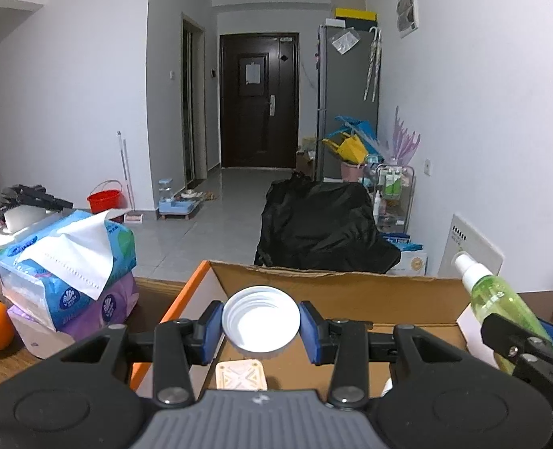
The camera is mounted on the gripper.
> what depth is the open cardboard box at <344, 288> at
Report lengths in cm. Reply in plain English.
Roughly 31 cm.
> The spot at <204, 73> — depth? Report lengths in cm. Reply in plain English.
The depth is 347 cm.
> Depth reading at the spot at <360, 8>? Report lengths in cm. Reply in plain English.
It's 263 cm away.
